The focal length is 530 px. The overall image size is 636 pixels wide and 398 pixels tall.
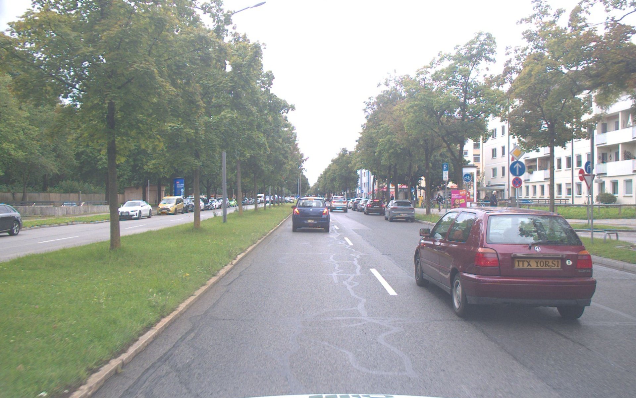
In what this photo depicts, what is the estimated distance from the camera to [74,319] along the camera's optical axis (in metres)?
5.69

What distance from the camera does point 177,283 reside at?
26.2 ft

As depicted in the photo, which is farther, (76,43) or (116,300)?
(76,43)

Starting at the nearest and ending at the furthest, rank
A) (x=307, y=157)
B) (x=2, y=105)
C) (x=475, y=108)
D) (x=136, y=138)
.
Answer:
(x=136, y=138)
(x=475, y=108)
(x=2, y=105)
(x=307, y=157)

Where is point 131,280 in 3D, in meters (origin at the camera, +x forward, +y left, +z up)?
(8.16, 2.93, -1.23)

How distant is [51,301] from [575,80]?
44.4 feet

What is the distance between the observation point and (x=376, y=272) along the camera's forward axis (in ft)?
36.0

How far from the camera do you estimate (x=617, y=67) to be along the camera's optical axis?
12517 millimetres

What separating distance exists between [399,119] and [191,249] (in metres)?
24.9

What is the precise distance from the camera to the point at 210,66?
10.9 meters

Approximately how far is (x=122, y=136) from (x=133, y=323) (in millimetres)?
6563

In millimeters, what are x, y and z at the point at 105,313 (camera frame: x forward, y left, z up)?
(5890, 2395, -1232)

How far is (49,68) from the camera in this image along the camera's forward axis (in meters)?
9.68

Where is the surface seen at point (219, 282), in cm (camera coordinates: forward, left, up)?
(941, 183, -146)

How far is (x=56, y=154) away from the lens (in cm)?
5362

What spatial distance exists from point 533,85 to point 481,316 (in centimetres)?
1045

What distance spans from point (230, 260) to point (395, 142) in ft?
109

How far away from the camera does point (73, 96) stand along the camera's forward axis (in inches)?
421

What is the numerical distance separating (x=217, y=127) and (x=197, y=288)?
32.8ft

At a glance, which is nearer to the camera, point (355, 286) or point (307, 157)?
point (355, 286)

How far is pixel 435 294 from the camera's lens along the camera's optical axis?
8.42 m

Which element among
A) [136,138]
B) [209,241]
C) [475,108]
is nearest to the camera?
[136,138]
